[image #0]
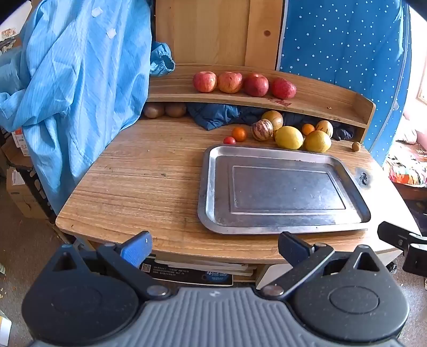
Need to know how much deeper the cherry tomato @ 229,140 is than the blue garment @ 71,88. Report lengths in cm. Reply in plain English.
My estimate is 14.5 cm.
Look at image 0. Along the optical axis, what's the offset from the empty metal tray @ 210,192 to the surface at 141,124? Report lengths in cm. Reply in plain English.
That's about 17.0 cm.
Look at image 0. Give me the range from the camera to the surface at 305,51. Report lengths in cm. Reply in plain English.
41.9 cm.
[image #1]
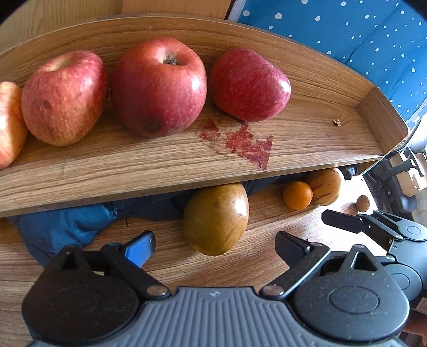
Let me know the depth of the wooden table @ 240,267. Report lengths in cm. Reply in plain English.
Looks like 17.6 cm.
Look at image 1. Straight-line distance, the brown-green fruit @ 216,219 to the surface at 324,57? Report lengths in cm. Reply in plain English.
That's roughly 21.6 cm.
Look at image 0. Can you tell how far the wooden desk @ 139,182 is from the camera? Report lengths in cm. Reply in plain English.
Depth: 31.9 cm.
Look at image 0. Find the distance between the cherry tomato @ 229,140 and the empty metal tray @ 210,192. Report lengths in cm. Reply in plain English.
Around 14.3 cm.
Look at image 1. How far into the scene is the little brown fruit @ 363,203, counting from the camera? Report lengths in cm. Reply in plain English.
That's 24.4 cm.
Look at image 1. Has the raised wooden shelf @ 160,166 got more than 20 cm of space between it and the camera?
nope
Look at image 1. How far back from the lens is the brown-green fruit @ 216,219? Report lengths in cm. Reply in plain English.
About 14.3 cm from the camera.
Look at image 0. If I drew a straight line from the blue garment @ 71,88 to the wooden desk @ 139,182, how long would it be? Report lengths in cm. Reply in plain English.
Roughly 21.8 cm.
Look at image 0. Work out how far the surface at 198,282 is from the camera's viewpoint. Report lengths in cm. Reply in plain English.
Roughly 33.6 cm.
